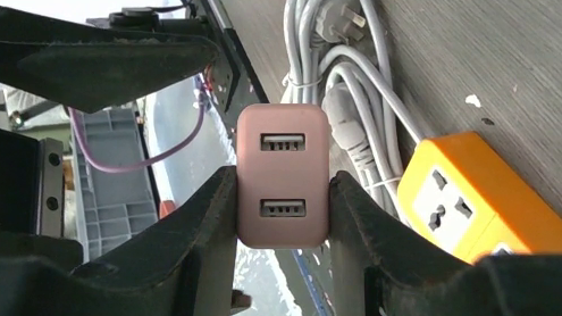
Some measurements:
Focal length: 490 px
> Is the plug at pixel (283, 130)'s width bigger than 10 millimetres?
yes
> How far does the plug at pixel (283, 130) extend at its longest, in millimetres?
39 millimetres
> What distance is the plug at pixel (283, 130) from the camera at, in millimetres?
134 millimetres
